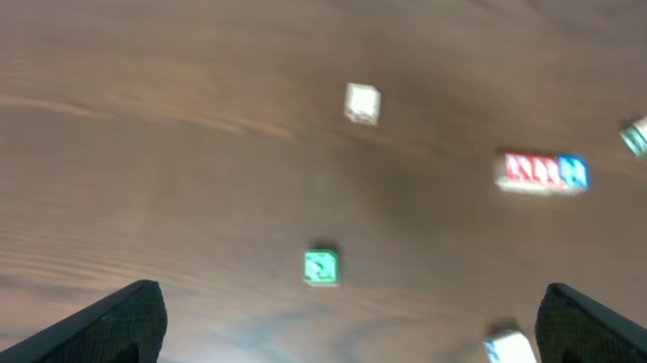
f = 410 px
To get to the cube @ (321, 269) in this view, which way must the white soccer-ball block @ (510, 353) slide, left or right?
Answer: left
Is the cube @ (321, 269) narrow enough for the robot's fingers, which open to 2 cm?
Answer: nope
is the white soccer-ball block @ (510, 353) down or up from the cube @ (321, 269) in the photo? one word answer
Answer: down
